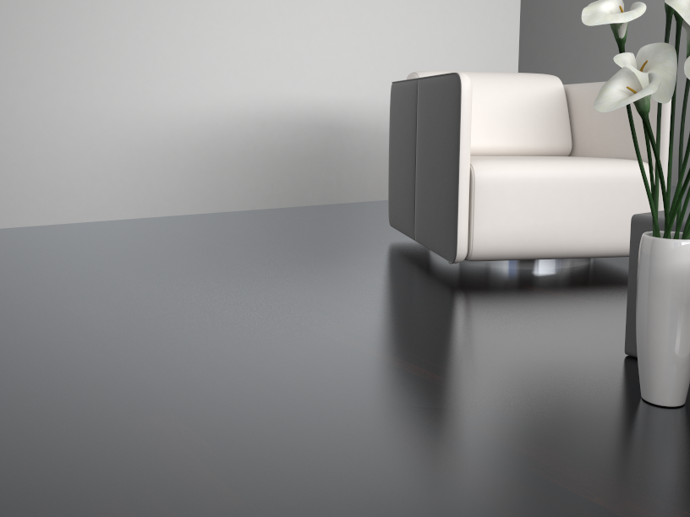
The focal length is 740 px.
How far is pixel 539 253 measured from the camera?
7.91 feet

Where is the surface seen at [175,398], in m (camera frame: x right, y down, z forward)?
(-0.31, 0.25, 1.40)

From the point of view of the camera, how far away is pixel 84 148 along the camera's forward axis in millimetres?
3458

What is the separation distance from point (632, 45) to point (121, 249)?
15.3 feet

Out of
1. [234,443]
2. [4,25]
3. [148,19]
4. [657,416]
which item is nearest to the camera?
[234,443]

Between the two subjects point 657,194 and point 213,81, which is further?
point 213,81

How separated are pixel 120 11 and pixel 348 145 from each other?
148 cm

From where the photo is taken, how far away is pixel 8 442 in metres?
1.22

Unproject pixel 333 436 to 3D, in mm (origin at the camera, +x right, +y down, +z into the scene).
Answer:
(-18, 288, 1249)

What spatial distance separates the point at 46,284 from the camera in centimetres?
228

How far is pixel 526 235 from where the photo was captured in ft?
7.82

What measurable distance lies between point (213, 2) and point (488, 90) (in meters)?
1.59

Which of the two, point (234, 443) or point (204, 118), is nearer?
point (234, 443)

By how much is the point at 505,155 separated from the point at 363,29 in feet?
5.54

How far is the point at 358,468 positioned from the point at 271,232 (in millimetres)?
2205

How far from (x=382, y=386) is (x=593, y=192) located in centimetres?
127

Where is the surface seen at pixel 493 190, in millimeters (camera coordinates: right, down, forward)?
(469, -215, 2335)

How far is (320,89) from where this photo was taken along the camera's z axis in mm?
4139

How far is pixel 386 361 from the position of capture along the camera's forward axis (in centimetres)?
162

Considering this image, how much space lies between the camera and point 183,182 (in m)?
3.77

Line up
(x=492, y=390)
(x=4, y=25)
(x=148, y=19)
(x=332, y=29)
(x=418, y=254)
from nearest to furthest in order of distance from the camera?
(x=492, y=390)
(x=418, y=254)
(x=4, y=25)
(x=148, y=19)
(x=332, y=29)

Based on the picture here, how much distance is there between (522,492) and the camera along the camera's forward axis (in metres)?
1.07

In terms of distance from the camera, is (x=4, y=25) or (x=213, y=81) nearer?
(x=4, y=25)
